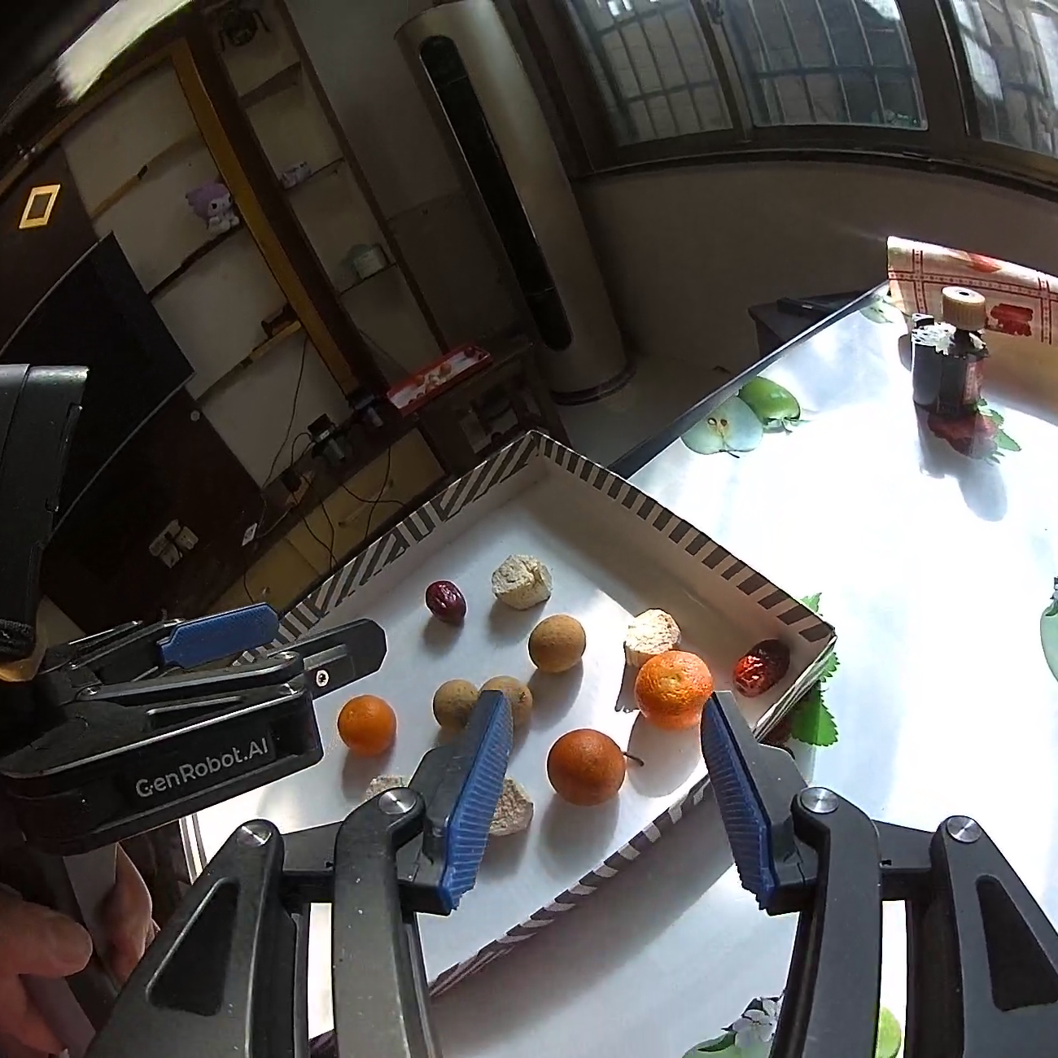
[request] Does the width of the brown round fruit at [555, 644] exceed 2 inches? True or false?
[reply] False
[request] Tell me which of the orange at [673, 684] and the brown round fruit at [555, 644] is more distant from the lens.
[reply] brown round fruit
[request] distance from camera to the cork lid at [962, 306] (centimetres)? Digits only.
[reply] 23.2
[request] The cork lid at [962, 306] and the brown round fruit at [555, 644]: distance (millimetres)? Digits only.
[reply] 337
